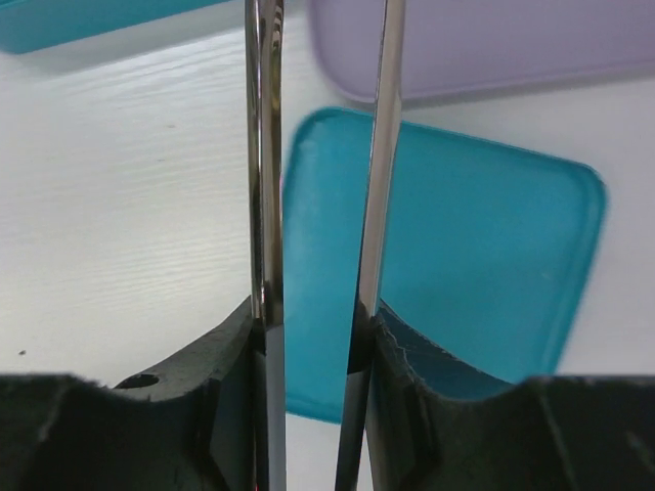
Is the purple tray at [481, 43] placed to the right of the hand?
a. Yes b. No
a
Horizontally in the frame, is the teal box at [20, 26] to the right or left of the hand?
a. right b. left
b
